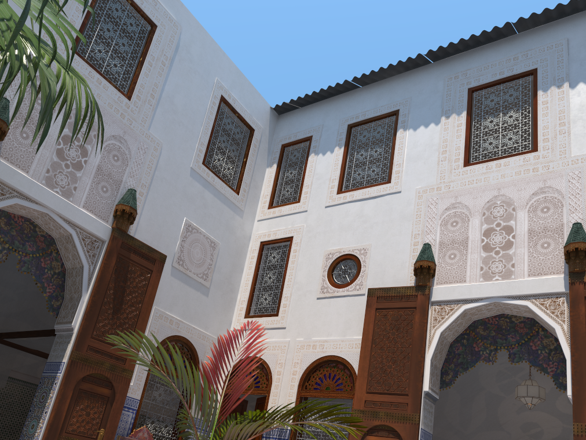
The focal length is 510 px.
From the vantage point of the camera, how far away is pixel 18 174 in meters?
3.92

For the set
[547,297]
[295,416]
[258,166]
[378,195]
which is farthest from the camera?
[258,166]

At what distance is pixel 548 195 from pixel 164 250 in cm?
349

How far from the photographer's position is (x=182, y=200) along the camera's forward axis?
17.5ft

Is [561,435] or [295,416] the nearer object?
[295,416]

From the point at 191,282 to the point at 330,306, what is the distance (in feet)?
4.78

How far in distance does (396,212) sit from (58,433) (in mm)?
3600

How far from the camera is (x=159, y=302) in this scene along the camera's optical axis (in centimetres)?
481

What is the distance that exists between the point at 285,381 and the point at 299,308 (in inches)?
30.3

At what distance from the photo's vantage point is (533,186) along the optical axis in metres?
4.44

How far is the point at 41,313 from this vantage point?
21.8ft

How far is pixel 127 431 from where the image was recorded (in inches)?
167

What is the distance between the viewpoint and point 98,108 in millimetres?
3141

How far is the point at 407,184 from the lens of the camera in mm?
5238

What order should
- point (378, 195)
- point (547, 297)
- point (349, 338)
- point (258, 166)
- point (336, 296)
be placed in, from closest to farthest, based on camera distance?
point (547, 297)
point (349, 338)
point (336, 296)
point (378, 195)
point (258, 166)

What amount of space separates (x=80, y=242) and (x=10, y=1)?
1876 millimetres

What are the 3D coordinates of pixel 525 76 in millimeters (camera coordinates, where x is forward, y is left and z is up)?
(5148, -2232, 1357)

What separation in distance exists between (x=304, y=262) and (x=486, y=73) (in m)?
2.63

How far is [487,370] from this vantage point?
238 inches

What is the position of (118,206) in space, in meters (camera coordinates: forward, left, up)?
(4.57, 1.54, 0.11)

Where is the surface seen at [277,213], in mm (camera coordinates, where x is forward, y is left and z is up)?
(6099, 182, 69)

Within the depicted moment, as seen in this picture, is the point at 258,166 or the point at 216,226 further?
the point at 258,166

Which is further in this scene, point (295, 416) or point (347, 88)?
point (347, 88)
